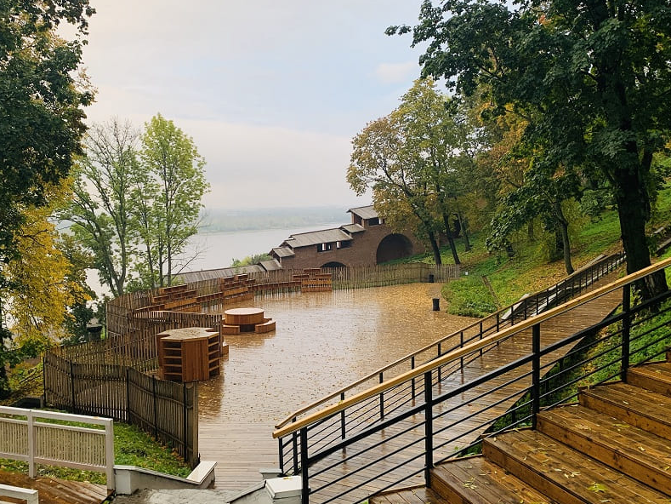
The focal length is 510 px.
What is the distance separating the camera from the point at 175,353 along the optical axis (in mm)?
13997

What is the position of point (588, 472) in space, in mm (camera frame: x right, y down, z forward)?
(1946, 1697, 3958)

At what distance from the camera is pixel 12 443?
21.1ft

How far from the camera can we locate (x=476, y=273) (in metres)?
32.5

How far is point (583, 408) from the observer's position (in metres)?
4.97

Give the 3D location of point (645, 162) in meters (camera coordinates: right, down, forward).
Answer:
(6.77, -1.96, 11.21)

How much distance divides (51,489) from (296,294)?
80.7 ft

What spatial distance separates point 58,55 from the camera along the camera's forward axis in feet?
40.0

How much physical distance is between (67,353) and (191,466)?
7.04 m

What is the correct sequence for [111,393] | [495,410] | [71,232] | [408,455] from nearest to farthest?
[408,455] < [495,410] < [111,393] < [71,232]

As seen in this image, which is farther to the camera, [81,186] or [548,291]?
[81,186]

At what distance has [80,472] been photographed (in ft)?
23.8

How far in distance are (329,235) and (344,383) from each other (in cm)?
3331

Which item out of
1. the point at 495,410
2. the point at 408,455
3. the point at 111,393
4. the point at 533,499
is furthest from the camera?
the point at 111,393

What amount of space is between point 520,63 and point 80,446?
966cm

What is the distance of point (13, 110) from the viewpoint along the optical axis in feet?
34.4

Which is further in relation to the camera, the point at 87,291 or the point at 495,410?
the point at 87,291

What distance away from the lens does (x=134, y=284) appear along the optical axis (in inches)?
1410

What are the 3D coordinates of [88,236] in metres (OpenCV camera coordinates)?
(-16.27, -1.03, 32.76)

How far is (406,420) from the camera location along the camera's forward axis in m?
9.05

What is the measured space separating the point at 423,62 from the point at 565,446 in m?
8.27

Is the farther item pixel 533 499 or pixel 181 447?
pixel 181 447

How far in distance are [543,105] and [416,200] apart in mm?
25423
